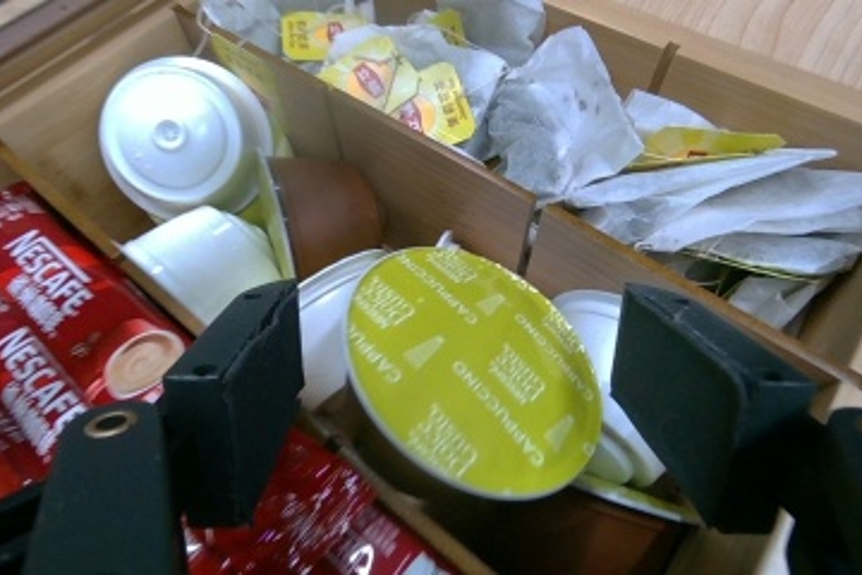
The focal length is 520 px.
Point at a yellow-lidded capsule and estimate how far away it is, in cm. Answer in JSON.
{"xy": [472, 372], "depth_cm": 9.0}
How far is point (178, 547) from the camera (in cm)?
4.2
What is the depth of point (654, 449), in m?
0.079
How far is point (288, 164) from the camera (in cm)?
14.9
